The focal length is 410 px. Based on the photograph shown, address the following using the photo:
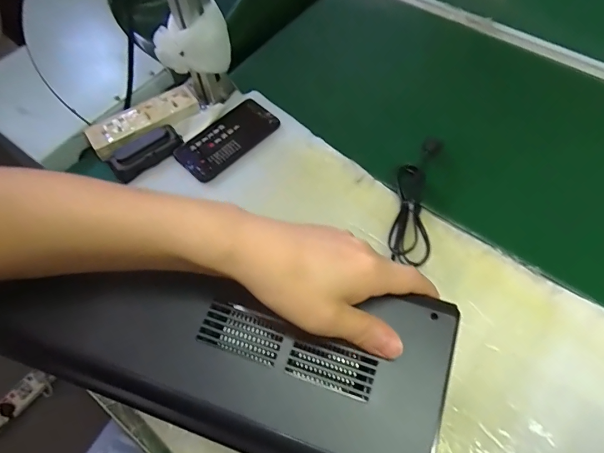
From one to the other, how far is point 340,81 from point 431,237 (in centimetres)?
49.0

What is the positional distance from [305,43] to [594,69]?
51.4 cm

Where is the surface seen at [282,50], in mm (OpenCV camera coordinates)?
(-37, -337, 788)

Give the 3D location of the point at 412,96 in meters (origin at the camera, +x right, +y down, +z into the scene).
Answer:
(0.256, -0.300, 0.954)

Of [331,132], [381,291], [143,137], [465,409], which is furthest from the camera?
[331,132]

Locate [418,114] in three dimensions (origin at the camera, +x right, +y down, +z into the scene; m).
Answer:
(0.276, -0.267, 0.979)

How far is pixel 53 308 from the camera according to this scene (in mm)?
313

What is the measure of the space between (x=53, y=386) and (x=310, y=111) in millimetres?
1106

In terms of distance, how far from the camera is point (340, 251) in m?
0.264

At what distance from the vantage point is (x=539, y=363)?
45.6 centimetres

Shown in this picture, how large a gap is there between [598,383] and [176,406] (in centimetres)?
44.0

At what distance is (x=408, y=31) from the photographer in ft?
2.781

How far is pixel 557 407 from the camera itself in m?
0.436

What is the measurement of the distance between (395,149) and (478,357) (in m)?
0.662

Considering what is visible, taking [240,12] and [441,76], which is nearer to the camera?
[240,12]

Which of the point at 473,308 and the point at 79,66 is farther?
the point at 79,66

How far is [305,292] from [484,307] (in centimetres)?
31.9

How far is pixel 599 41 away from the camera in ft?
3.001

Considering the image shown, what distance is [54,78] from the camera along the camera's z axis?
2.644ft

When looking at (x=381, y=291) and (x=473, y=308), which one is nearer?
(x=381, y=291)

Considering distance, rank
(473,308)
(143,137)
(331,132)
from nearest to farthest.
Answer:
(473,308)
(143,137)
(331,132)

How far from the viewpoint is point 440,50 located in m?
0.888

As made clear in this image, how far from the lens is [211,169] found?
1.961 feet
